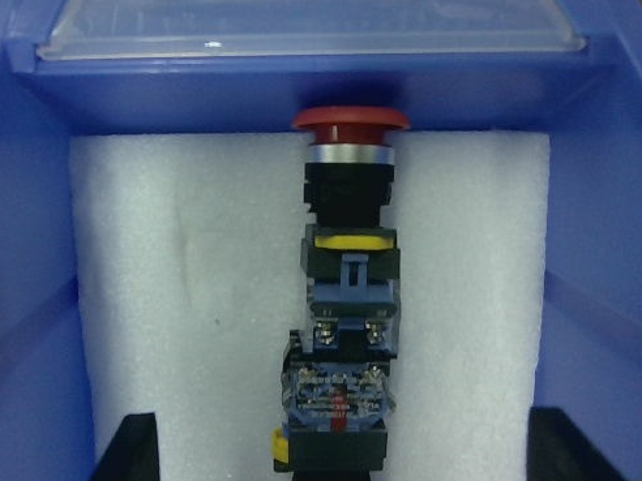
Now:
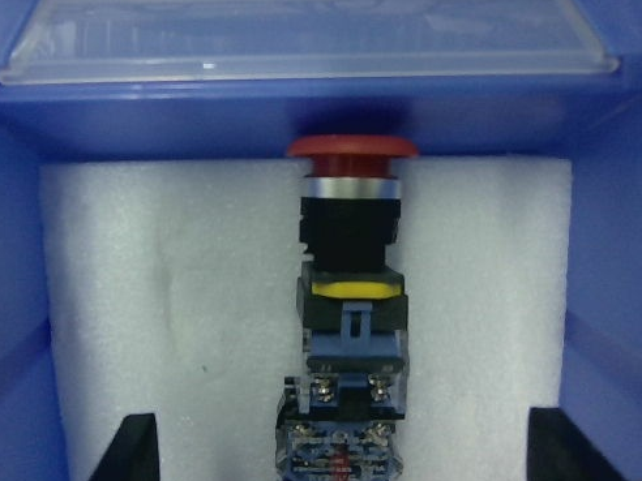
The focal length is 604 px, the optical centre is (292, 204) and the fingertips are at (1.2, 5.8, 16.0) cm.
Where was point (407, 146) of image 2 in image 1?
[400, 116]
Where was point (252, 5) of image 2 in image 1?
out of view
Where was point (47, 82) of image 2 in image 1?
[83, 58]
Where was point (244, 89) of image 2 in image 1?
[257, 64]
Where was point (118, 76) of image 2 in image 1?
[145, 52]
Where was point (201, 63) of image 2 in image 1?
[218, 41]
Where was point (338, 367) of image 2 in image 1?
[338, 312]
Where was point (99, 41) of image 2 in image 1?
[128, 21]
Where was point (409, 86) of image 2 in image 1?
[401, 63]
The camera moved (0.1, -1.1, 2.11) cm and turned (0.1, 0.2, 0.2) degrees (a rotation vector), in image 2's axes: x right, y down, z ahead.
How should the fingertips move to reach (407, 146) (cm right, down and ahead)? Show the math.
Same point in image 1: (400, 116)
Lens distortion: small
Corrected for the turn = (400, 116) rotated by (-0.1, -0.2, -0.2) degrees = (397, 117)
Parallax in y = 117 - 146 = -29 px
Pixels from centre = 117 - 204 = -87 px
Depth = (focal length · move down - pixels from centre · move ahead) / parallax = (604 · (-1.1) - (-87) · 2.11) / (-29) = (-664.4 - (-183.57)) / (-29) = -480.83 / (-29) = 16.6 cm
Right of the camera = (x - centre x) · depth / focal length = (407 - 292) · 16.6 / 604 = 3.2 cm
Down from the camera = (y - centre y) · depth / focal length = (146 - 204) · 16.6 / 604 = -1.6 cm
Offset = (right, down, depth) - fingertips = (3.2, -1.6, 16.6) - (1.2, 5.8, 16.0) = (2.0, -7.4, 0.6) cm
Between the fingers? no
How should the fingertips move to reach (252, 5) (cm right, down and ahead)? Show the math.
Same point in image 1: out of view, so can't triangulate
Depth ≈ 16.5 cm
Right of the camera = (x - centre x) · depth / focal length = (252 - 292) · 16.5 / 604 = -1.1 cm
Down from the camera = (y - centre y) · depth / focal length = (5 - 204) · 16.5 / 604 = -5.4 cm
Offset = (right, down, depth) - fingertips = (-1.1, -5.4, 16.5) - (1.2, 5.8, 16.0) = (-2.3, -11.2, 0.5) cm
Between the fingers? no
